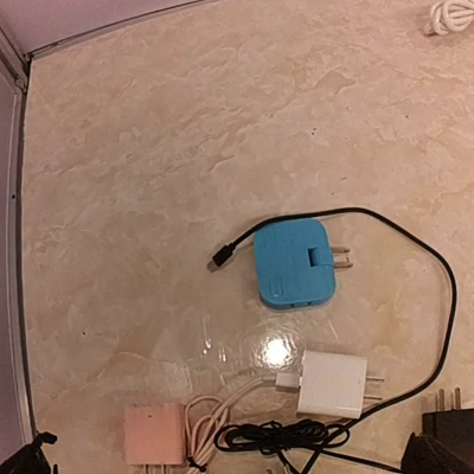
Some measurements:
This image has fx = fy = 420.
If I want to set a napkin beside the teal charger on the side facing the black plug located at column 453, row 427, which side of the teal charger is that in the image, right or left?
Right.
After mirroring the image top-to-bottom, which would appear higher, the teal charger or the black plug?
The black plug.
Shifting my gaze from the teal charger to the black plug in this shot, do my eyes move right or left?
Right.
